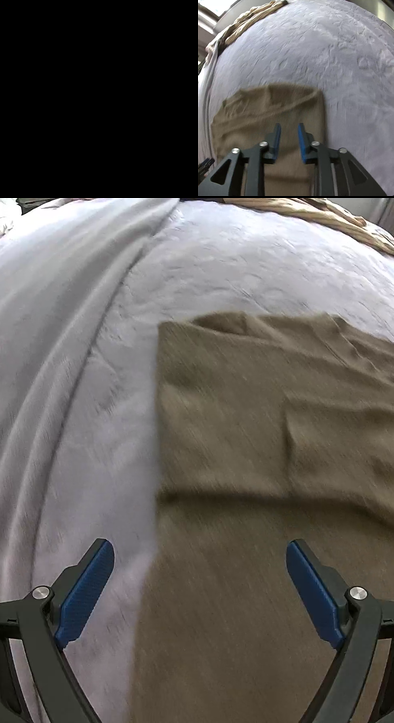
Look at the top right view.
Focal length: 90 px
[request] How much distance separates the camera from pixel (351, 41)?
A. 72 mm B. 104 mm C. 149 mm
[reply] C.
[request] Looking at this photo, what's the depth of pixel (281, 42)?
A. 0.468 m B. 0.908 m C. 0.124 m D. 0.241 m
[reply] D.
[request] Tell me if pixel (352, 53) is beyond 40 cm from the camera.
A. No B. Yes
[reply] A.
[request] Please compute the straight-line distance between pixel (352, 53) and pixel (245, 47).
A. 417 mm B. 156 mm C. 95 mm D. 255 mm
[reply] A.
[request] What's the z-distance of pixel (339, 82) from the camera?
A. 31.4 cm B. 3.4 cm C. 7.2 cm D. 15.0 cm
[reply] D.
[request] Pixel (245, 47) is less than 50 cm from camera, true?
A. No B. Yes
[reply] B.
